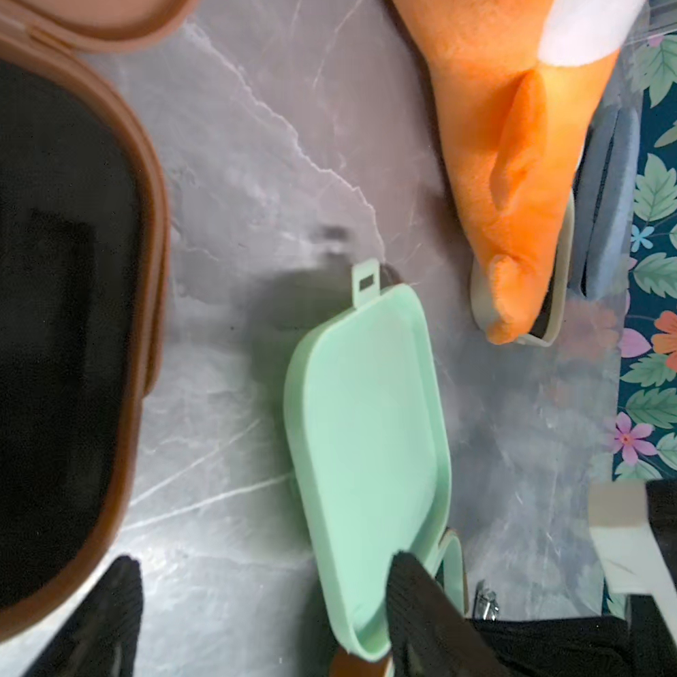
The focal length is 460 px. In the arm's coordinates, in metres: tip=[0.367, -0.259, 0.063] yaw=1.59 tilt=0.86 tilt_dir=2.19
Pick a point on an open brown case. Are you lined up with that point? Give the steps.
Open brown case: at (154, 224)
Going straight down, the gripper lands at: (158, 504)
Offset right in the picture ~ -0.012 m
Offset up in the picture ~ 0.070 m
Picture right, in the arm's axes = (cos(yaw), sin(yaw)) = (cos(1.59), sin(1.59)) = (-0.019, 1.000)
Picture up, in the arm's axes = (-sin(yaw), cos(yaw)) = (-1.000, -0.019)
Move = offset right * picture right + offset up * picture up = -0.012 * (-0.019, 1.000) + 0.070 * (-1.000, -0.019) = (-0.070, -0.013) m
New position = tip + move = (0.367, -0.259) + (-0.070, -0.013) = (0.297, -0.272) m
Distance to move = sqrt((-0.070)**2 + (-0.013)**2) = 0.071 m
Lined up (within 0.02 m)? 0.071 >= 0.02, so no
